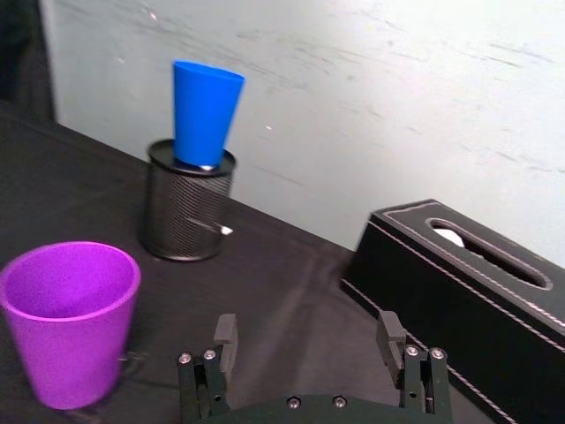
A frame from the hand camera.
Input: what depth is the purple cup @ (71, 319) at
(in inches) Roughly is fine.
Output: The depth is 6 in.
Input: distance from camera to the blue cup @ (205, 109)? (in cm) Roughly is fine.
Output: About 29 cm from the camera.
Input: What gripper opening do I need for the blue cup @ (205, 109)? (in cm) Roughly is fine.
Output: Maybe 5 cm.
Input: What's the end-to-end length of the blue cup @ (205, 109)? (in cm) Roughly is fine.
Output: Looks like 10 cm.
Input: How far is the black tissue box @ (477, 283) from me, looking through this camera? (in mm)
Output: The black tissue box @ (477, 283) sits about 258 mm away.
